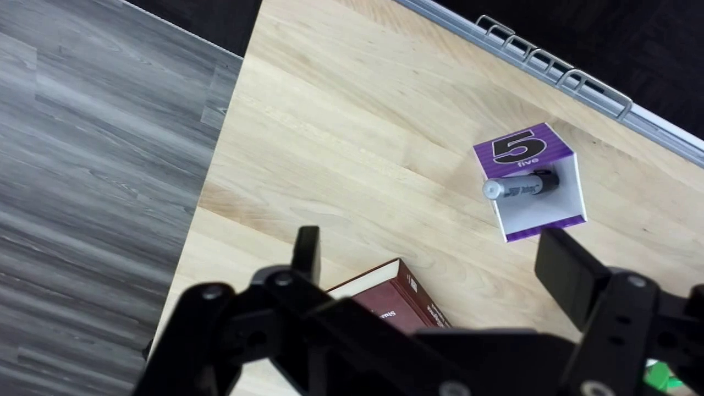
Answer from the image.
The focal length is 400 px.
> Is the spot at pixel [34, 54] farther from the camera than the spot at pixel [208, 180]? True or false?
True
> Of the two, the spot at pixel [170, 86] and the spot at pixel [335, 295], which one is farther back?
The spot at pixel [170, 86]
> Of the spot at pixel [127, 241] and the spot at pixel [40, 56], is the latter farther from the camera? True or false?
False
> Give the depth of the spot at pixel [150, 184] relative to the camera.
1.53 m
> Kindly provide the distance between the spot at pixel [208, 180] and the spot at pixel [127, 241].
1.42 m
